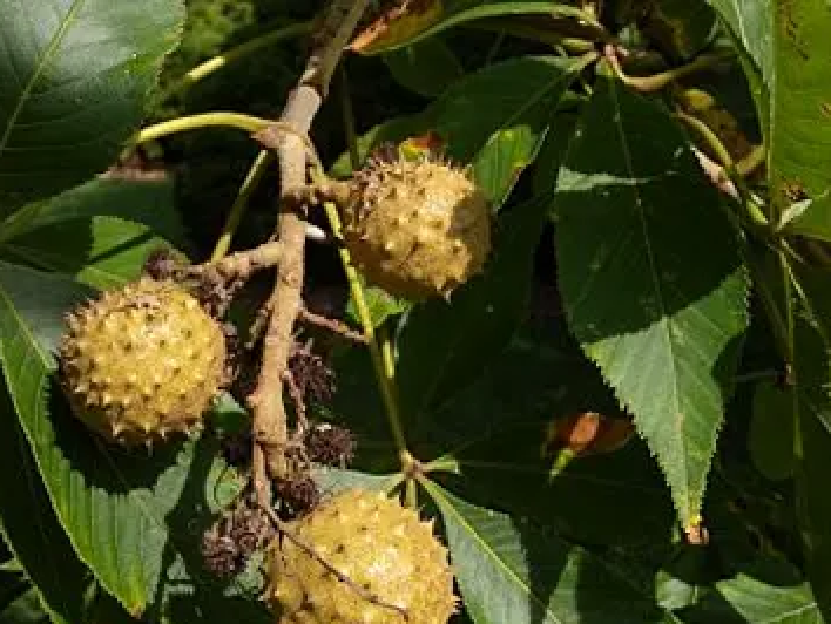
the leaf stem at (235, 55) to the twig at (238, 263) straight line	11.7 cm
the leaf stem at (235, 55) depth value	54.2 cm
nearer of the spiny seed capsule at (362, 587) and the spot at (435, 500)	the spiny seed capsule at (362, 587)
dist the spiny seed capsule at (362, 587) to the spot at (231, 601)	5.7 cm
